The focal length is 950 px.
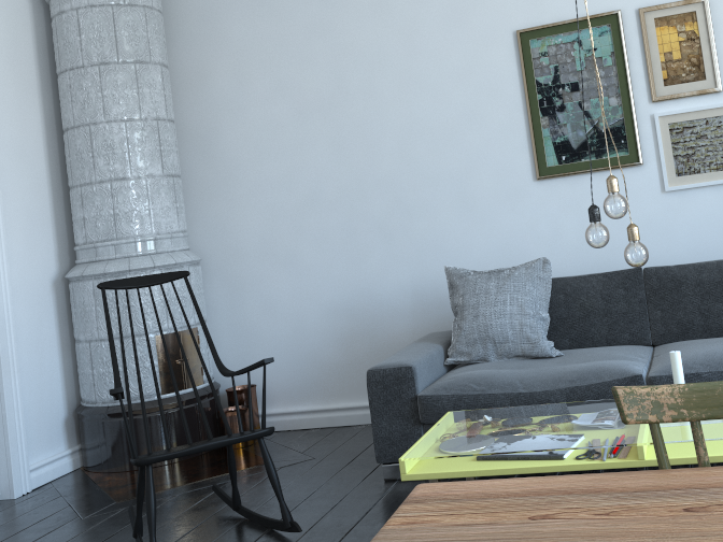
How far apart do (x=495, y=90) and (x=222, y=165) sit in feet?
5.49

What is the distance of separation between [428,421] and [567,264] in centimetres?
138

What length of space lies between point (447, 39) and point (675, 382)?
2688 mm

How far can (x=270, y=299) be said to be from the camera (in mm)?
5556

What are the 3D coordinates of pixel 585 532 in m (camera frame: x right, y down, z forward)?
(0.26, 0.30, 1.10)

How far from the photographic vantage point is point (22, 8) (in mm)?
5236

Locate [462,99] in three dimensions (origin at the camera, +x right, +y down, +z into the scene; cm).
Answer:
(55, -93, 508)

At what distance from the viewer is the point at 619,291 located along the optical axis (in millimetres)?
4517

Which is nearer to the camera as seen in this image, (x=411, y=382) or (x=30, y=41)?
(x=411, y=382)

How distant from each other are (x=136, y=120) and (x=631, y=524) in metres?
4.46

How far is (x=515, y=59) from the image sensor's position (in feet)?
16.3

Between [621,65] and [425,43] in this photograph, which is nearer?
[621,65]

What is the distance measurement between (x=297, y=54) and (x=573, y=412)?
7.23m

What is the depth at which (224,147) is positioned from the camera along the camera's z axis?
5.58 m

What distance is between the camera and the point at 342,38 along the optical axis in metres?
5.28

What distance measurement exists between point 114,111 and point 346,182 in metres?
1.31

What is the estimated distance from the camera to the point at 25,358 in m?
5.08

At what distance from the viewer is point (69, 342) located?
5417 mm

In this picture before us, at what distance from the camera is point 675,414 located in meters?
1.30

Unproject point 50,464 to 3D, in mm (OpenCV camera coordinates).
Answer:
(-1599, 980, 5187)

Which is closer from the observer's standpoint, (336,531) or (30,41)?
(336,531)

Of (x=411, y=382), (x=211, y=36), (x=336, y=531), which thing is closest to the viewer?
(x=336, y=531)

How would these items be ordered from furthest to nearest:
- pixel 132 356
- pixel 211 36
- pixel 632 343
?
pixel 211 36, pixel 132 356, pixel 632 343
